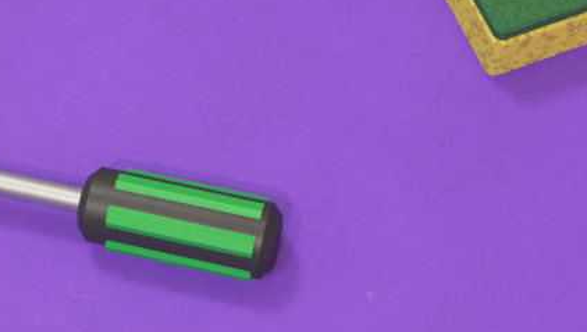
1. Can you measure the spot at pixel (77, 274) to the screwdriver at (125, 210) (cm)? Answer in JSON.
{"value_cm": 3.0}
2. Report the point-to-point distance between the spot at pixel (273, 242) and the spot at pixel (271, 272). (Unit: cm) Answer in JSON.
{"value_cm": 2.0}
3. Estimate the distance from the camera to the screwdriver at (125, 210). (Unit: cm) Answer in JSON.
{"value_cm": 41.9}
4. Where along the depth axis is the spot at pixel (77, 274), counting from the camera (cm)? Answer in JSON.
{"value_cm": 43.5}
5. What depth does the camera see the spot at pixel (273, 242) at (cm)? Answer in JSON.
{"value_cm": 41.8}
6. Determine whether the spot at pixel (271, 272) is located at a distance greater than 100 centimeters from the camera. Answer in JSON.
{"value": false}
